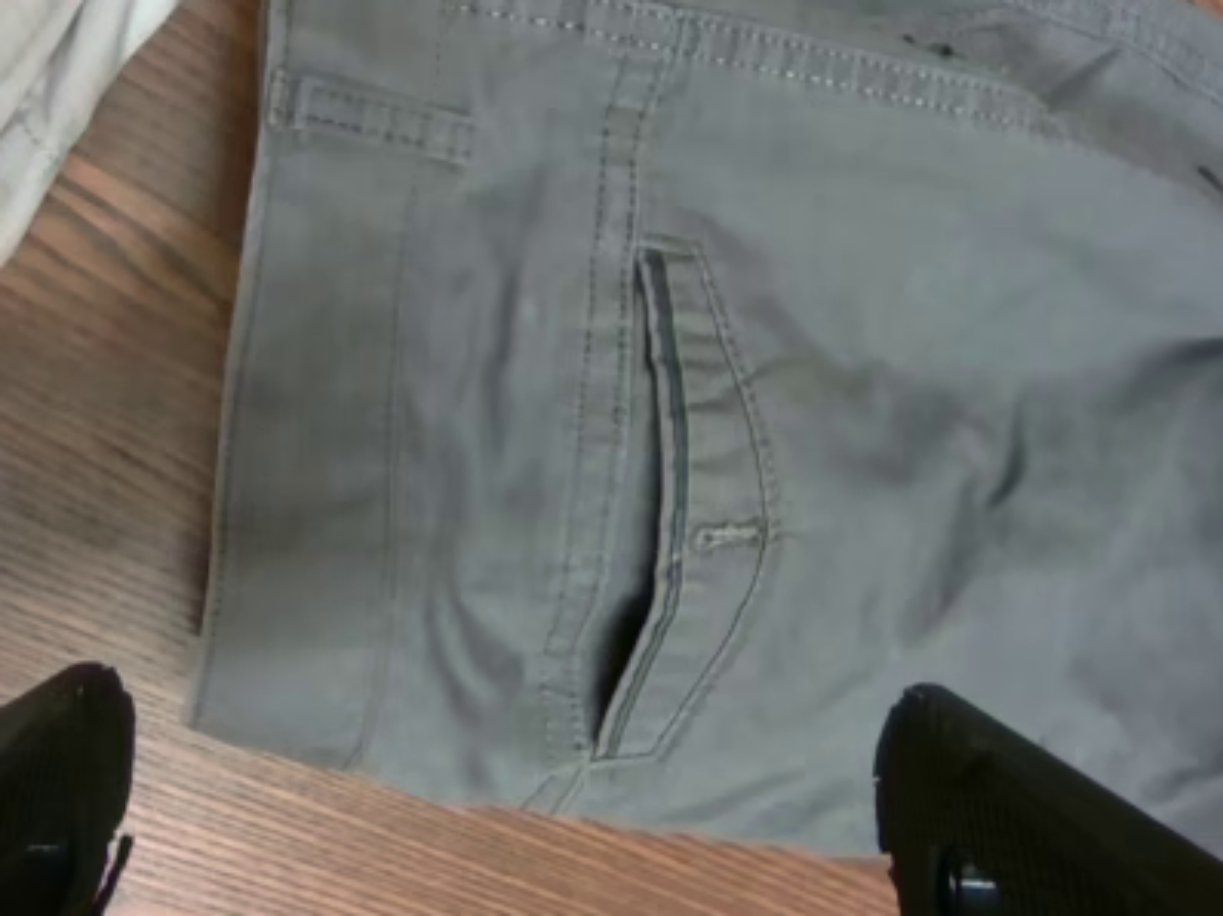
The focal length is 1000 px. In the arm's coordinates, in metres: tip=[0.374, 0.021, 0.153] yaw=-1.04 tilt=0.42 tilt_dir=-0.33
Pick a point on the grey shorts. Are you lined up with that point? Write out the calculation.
Grey shorts: pixel (812, 244)
Going straight down, the gripper lands at: (307, 404)
Offset right in the image ~ 0.135 m
Offset up in the image ~ 0.035 m
Image right, in the arm's axes = (cos(yaw), sin(yaw)) = (cos(-1.04), sin(-1.04)) = (0.506, -0.862)
Image up, in the arm's axes = (-sin(yaw), cos(yaw)) = (0.862, 0.506)
Move = offset right * image right + offset up * image up = 0.135 * (0.506, -0.862) + 0.035 * (0.862, 0.506) = (0.098, -0.099) m
Target = tip + move = (0.374, 0.021) + (0.098, -0.099) = (0.472, -0.078) m
Length of the move = sqrt(0.098**2 + (-0.099)**2) = 0.139 m
Lined up (within 0.02 m)? 0.139 >= 0.02, so no
